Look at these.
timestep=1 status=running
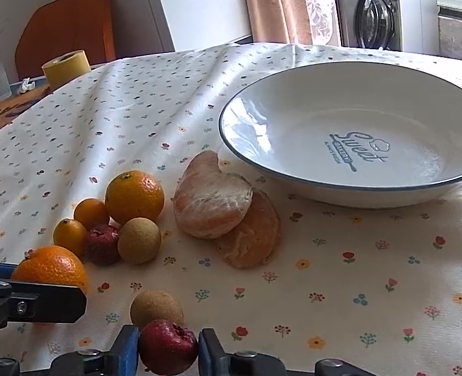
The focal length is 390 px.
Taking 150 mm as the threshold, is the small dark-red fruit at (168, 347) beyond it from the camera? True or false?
false
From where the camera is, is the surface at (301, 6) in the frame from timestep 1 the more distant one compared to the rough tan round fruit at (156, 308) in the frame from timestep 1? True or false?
true
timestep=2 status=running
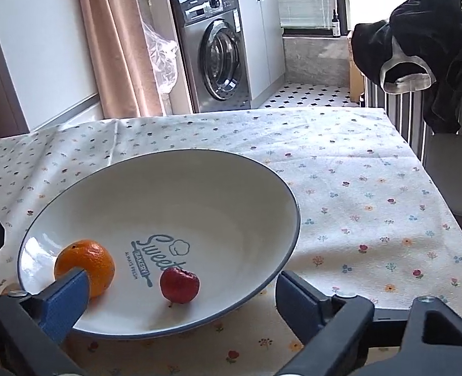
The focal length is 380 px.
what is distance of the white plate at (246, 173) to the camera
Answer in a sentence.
The depth is 315 mm.
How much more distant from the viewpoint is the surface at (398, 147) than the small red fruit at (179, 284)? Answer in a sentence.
My estimate is 155 mm.
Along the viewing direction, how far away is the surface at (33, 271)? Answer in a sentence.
Its depth is about 237 mm.
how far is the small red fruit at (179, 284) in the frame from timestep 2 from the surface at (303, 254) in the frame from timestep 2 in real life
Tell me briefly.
Looks like 95 mm.
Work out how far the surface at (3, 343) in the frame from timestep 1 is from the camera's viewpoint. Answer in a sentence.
That's 188 mm.
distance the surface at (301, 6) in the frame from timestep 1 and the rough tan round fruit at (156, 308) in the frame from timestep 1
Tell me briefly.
Approximately 1356 mm.
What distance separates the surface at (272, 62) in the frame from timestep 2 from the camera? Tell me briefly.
Estimated at 2537 mm.
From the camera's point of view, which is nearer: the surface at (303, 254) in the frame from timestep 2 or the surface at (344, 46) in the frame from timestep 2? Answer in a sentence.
The surface at (303, 254) in the frame from timestep 2 is in front.
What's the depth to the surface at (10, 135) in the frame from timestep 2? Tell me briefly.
About 1048 mm from the camera.
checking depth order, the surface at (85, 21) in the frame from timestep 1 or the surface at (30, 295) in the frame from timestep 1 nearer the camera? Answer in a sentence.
The surface at (30, 295) in the frame from timestep 1 is closer to the camera.
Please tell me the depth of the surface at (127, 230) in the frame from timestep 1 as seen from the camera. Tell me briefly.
Around 226 mm.
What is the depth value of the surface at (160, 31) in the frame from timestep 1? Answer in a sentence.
I'd estimate 1092 mm.
